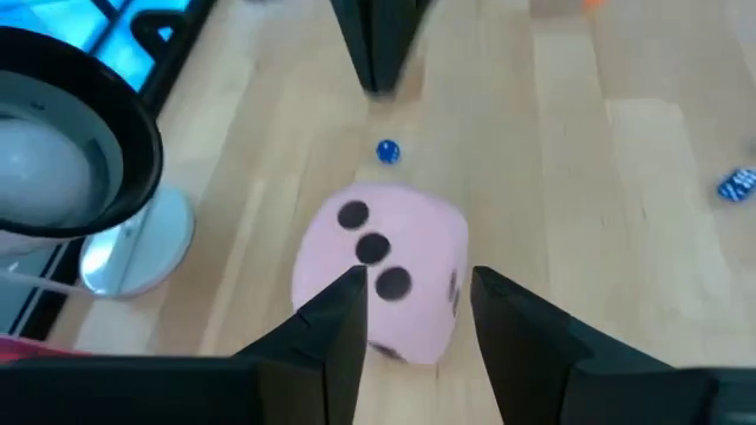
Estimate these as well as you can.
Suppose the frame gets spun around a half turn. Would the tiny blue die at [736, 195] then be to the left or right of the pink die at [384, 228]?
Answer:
Left.
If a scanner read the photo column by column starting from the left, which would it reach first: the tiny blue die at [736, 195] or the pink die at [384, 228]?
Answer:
The pink die.
